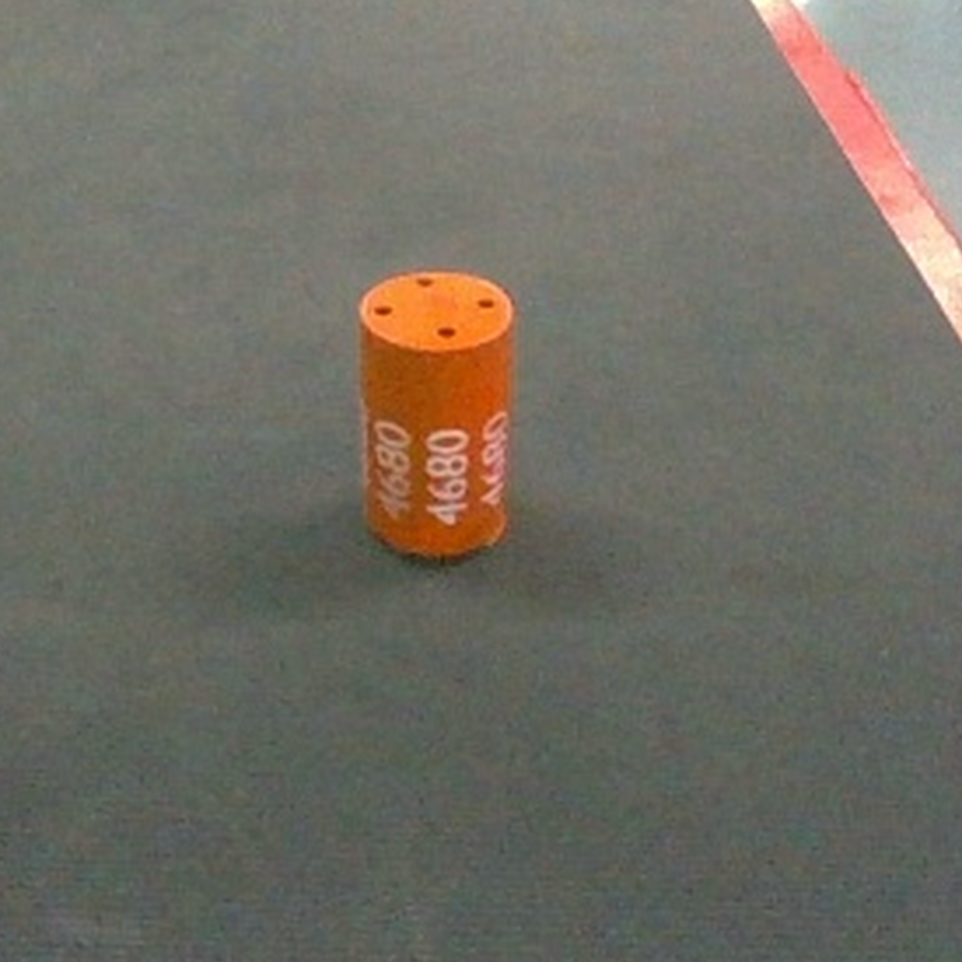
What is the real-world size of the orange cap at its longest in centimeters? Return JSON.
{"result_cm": 8.8}

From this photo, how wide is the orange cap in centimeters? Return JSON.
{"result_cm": 4.2}

